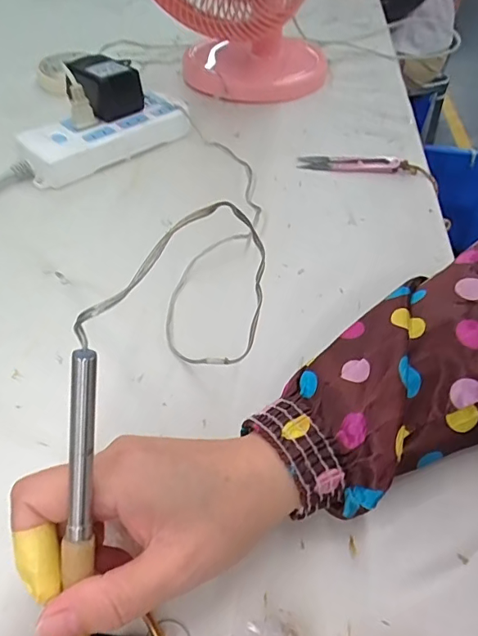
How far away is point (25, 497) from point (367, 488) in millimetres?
151

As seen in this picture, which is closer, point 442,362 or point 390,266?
point 442,362

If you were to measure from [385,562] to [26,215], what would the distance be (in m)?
0.39

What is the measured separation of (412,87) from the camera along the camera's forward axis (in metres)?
1.34

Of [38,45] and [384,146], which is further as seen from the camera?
[38,45]

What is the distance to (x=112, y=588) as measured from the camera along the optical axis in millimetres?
176

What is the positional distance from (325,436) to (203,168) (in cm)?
36.1

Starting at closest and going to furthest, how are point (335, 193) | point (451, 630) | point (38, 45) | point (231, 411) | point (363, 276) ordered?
point (451, 630) → point (231, 411) → point (363, 276) → point (335, 193) → point (38, 45)

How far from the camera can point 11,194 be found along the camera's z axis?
0.45 m

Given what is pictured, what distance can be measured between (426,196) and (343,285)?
158 mm

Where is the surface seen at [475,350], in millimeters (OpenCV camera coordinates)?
(123, 17, 249)

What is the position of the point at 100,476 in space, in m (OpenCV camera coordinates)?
(-0.055, 0.062, 0.188)

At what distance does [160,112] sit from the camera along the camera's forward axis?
52.0cm

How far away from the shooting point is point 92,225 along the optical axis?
43.3 cm

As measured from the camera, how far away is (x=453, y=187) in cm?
109.5

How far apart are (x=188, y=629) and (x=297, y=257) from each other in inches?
10.77

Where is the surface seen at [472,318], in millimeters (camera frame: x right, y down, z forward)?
(126, 0, 258)

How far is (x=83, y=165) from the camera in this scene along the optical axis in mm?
470

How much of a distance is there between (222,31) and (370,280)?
400 millimetres

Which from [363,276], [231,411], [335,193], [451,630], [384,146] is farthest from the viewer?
[384,146]

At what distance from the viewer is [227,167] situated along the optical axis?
1.660ft

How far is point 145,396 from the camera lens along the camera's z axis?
0.31 m

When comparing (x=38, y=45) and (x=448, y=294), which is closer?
(x=448, y=294)
